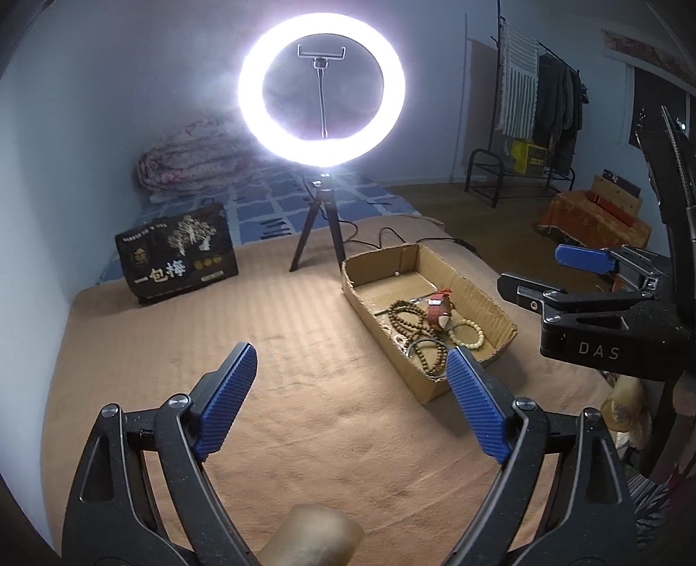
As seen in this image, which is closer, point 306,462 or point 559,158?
point 306,462

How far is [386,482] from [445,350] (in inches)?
7.93

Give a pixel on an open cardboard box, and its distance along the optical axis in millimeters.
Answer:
[487,305], 372 millimeters

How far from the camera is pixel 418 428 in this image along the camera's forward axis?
278 millimetres

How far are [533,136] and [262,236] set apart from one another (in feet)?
7.700

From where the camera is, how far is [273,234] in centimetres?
67.9

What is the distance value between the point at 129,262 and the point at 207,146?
0.746 meters

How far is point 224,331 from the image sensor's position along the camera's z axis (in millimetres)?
396

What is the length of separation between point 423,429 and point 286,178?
3.459 feet

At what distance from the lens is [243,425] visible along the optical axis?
0.900 ft

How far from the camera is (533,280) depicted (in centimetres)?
13.2

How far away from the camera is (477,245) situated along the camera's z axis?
1296 mm

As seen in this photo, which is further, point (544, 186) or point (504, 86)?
point (544, 186)

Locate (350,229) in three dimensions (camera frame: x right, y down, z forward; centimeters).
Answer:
(0.4, -11.3, 66.6)

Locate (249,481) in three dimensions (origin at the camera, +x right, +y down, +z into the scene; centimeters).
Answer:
(-11.1, 22.9, 21.6)

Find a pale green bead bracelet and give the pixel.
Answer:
[468,333]

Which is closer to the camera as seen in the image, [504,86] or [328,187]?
[328,187]

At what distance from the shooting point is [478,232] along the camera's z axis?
140.8 cm

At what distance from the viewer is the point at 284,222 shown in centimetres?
73.7
